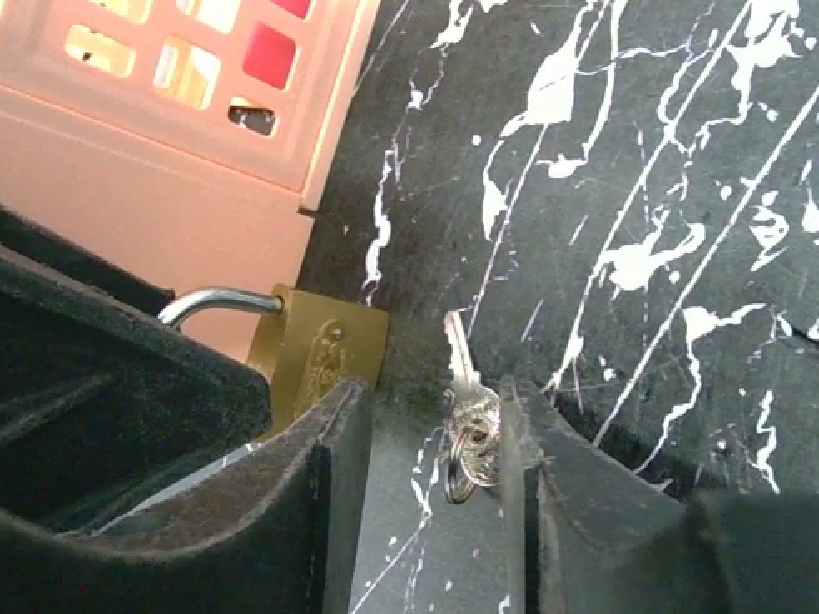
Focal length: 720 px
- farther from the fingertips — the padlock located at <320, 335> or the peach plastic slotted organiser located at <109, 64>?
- The peach plastic slotted organiser
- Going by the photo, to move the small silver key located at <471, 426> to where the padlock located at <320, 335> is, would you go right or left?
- Left
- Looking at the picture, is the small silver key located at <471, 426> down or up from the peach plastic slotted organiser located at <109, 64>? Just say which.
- Down
